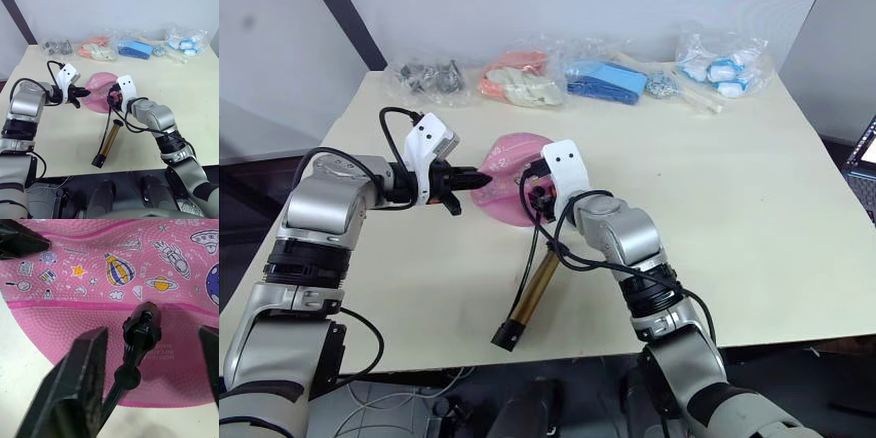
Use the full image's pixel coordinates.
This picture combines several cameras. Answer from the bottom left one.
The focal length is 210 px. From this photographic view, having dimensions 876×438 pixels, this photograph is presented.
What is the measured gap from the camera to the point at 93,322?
0.137 m

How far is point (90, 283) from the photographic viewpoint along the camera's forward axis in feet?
0.442

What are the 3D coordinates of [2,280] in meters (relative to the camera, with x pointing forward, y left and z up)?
(0.137, 0.067, 0.031)

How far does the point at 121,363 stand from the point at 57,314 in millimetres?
54

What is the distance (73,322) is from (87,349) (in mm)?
68

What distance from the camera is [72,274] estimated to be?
0.442 ft

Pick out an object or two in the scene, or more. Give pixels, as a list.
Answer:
- needle [143,328]

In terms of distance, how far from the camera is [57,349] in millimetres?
136

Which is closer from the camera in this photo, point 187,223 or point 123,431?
point 187,223

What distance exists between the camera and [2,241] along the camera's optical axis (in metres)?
0.114

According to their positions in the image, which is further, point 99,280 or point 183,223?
point 99,280

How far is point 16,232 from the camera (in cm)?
11.1

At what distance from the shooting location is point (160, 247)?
0.108 meters

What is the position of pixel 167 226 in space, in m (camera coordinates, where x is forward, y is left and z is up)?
(0.097, -0.028, 0.050)

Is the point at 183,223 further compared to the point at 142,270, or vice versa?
the point at 142,270

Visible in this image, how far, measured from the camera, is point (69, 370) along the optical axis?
6.7 cm

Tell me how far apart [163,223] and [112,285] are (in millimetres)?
49
